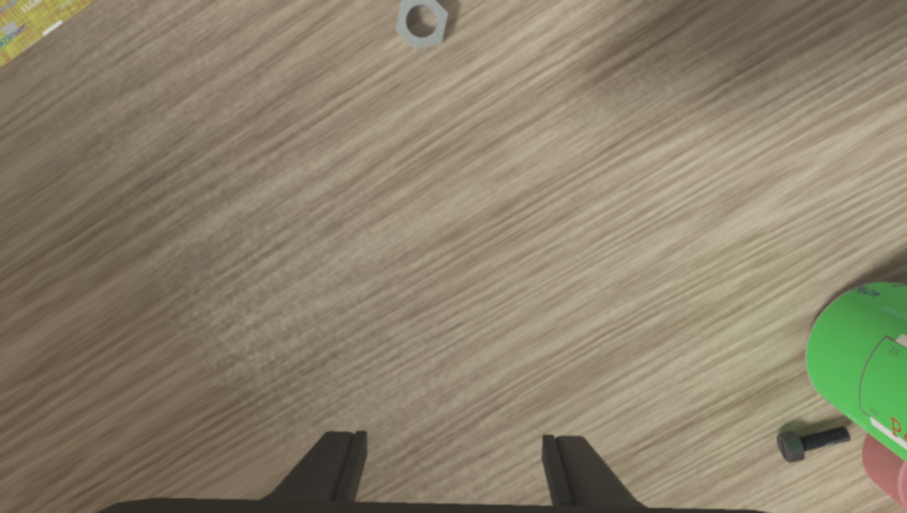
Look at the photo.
- How far is the nut located at (414, 40) from my fingertips? Answer in mm.
- Something like 144 mm.
- In the gripper's own frame, where vertically is pixel (281, 244) compared with the gripper's line of pointing? Answer in mm.
- Jog 16 mm up.
- What left-right shift would put the TCP in line with the bolt located at (809, 442)? Answer in mm.
- 136 mm right, roughly.
- where's pixel (705, 189) from the tool tip, lateral vertical and depth
Answer in mm.
- To get to pixel (705, 189): 91 mm right, 36 mm up and 122 mm forward.
